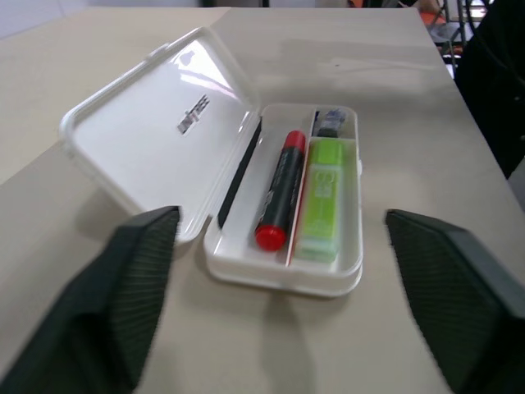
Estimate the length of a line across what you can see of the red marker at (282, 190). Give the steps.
Actual span ≈ 1.7 cm
Edge pixels: (270, 187), (297, 195)
Apparent span = √((297 − 270)² + (195 − 187)²) = 28 px
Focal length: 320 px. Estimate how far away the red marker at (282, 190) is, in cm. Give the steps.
Depth = focal length × actual span / apparent span = 320 × 1.7 / 28 = 19.4 cm
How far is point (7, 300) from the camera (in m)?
0.161
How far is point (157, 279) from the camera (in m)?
0.081
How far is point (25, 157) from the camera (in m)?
0.267
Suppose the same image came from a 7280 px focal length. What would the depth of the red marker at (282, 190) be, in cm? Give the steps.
Depth = focal length × actual span / apparent span = 7280 × 1.7 / 28 = 442.0 cm
